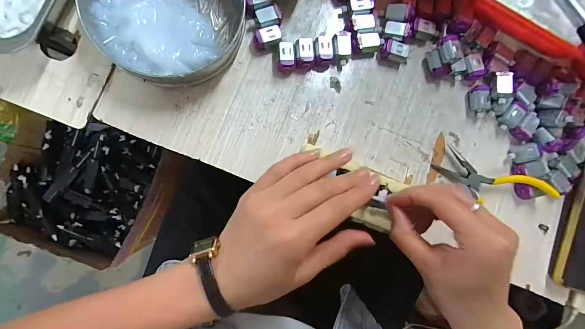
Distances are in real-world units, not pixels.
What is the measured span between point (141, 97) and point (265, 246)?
19.8 centimetres

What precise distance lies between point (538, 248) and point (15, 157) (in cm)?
84.1

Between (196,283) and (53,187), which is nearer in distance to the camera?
(196,283)

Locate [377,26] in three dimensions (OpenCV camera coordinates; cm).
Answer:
(8.9, -14.4, 32.3)

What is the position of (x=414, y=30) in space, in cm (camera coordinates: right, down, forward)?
(13.0, -14.2, 32.8)

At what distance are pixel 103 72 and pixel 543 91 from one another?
463 millimetres

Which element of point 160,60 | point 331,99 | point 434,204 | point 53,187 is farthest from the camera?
point 53,187

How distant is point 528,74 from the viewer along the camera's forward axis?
13.60 inches

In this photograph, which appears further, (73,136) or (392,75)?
(73,136)

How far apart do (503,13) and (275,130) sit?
0.265m

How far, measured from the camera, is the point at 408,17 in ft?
1.047

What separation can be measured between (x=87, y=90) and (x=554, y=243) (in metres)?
0.515

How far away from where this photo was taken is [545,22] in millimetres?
329

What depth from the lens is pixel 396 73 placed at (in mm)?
335

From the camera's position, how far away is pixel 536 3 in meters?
0.332

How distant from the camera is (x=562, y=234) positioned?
0.340 meters

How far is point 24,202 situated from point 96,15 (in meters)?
0.511

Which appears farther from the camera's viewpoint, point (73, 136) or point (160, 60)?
point (73, 136)

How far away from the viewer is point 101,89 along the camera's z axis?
299 mm

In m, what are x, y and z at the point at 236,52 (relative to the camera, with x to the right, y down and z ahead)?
(-0.056, -0.113, 0.312)

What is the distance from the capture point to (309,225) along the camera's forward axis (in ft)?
0.690

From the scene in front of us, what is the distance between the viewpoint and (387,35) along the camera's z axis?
324 millimetres

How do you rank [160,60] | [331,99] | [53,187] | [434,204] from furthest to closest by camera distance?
[53,187] → [331,99] → [160,60] → [434,204]
